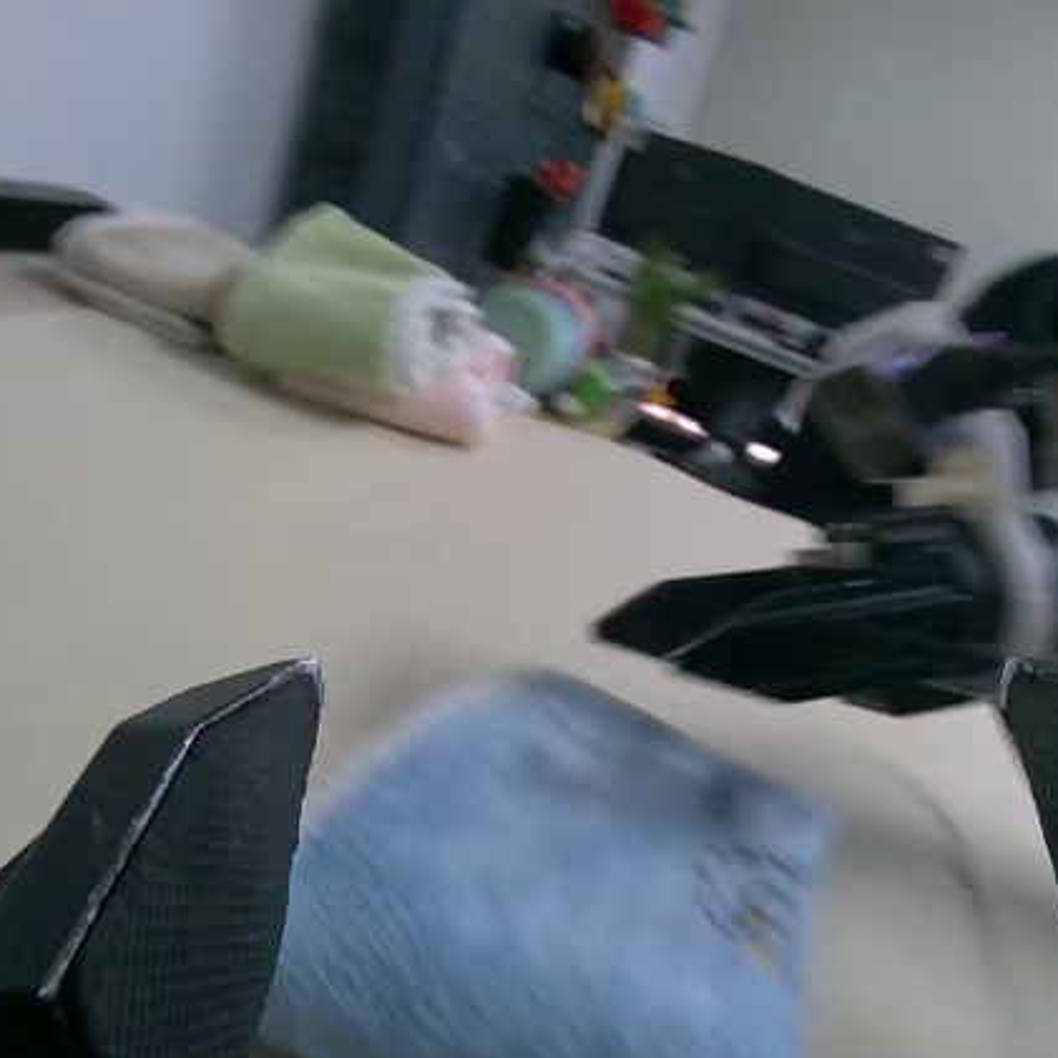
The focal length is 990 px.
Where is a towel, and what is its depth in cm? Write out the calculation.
Pixel: (546, 943)
Edges: (324, 813), (798, 1055)
Apparent span = sqrt((798 - 324)^2 + (1055 - 813)^2) = 532 px
Actual span ≈ 10.5 cm
Distance = focal length * actual span / apparent span = 990 * 10.5 / 532 = 19.5 cm
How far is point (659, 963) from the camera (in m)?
0.195
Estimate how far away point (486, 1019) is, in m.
0.174
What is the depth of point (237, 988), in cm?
8.0
